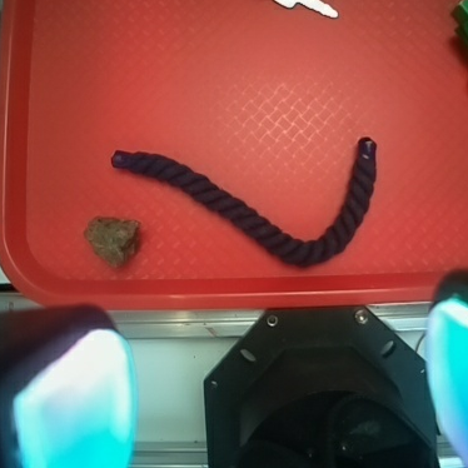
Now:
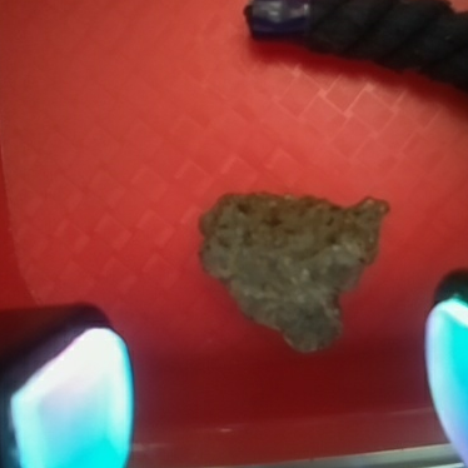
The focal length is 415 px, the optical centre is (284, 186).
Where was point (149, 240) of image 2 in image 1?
[74, 231]
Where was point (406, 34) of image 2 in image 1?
[158, 171]
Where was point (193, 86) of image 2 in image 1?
[96, 179]
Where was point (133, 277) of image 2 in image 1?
[67, 244]
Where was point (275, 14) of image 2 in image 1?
[120, 161]
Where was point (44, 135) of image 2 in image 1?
[42, 191]
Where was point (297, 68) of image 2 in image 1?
[130, 177]
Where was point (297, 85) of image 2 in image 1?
[131, 182]
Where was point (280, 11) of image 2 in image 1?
[121, 161]
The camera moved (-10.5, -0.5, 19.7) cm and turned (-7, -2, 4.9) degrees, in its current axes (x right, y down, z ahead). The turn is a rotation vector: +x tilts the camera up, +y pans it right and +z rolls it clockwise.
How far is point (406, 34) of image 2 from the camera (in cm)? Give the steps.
Match in image 1: (158, 171)
Lens distortion: small
Corrected for the turn = (158, 171) rotated by (7, 2, -4.9) degrees = (169, 130)
Disparity in x = 169 - 406 = -237 px
Pixels from centre = 169 - 284 = -115 px
Depth = (focal length * move right - pixels from centre * move ahead) / disparity = (415 * (-10.5) - (-115) * 19.7) / (-237) = (-4357.5 - (-2265.5)) / (-237) = -2092 / (-237) = 8.8 cm
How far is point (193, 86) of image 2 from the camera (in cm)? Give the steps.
Match in image 1: (96, 179)
Lens distortion: small
Corrected for the turn = (96, 179) rotated by (7, 2, -4.9) degrees = (110, 144)
Disparity in x = 110 - 193 = -83 px
Pixels from centre = 110 - 284 = -174 px
Depth = (focal length * move right - pixels from centre * move ahead) / disparity = (415 * (-10.5) - (-174) * 19.7) / (-83) = (-4357.5 - (-3427.8)) / (-83) = -929.7 / (-83) = 11.2 cm
